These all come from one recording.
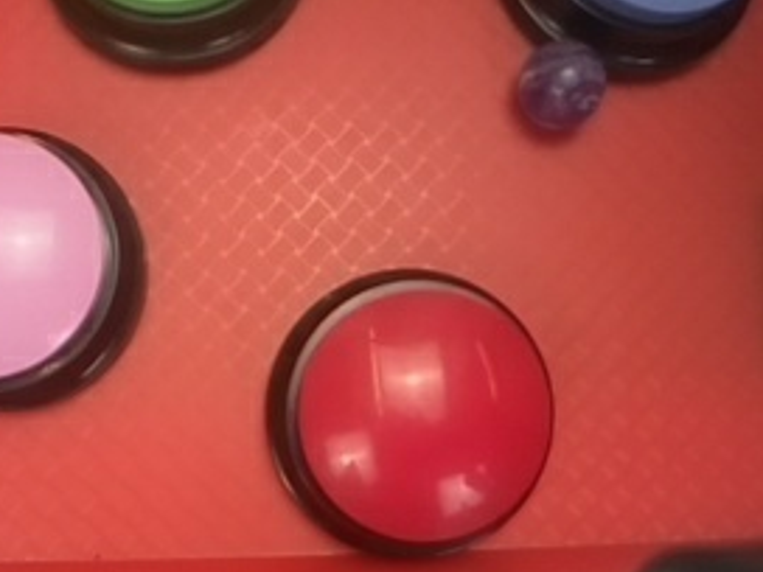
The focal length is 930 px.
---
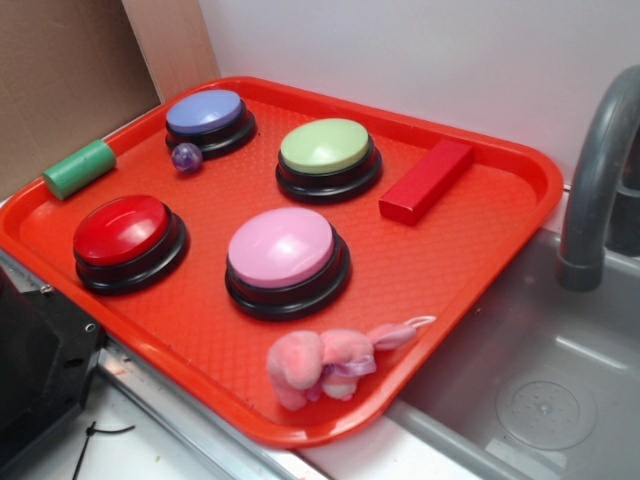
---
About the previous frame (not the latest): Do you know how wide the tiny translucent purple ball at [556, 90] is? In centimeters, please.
roughly 2.9 centimetres
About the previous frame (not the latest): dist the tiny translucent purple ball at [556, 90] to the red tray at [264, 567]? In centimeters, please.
roughly 17.4 centimetres
